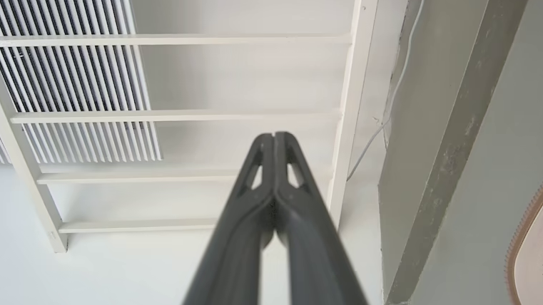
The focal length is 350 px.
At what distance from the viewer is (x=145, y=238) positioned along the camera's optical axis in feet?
3.648

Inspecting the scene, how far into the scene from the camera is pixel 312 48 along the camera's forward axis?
39.91 inches

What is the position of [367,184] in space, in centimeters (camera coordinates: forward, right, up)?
(119.1, 31.6, -10.6)

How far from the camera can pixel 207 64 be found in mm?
1037

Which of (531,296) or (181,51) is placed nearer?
(531,296)

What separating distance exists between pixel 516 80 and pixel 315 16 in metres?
0.536

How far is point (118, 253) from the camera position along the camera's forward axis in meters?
1.097

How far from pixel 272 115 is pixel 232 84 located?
28.4 cm

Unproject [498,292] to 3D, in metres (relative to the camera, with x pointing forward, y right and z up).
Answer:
(0.733, 0.453, -0.279)

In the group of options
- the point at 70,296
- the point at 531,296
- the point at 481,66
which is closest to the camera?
the point at 531,296

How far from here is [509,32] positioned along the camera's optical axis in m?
0.621

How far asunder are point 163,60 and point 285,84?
37.8 centimetres

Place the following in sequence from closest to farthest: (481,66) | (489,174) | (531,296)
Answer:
1. (531,296)
2. (481,66)
3. (489,174)

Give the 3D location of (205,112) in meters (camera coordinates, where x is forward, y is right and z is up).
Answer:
(0.852, -0.162, 0.097)

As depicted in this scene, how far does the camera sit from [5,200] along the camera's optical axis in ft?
3.624

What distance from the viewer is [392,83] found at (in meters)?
1.028

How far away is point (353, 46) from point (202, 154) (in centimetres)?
66.4

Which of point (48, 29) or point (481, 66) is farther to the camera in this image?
point (48, 29)

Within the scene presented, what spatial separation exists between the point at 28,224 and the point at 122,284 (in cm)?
35.6

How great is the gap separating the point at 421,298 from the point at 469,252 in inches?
12.55

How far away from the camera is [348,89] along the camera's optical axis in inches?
32.63

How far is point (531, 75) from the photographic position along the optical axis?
601 millimetres
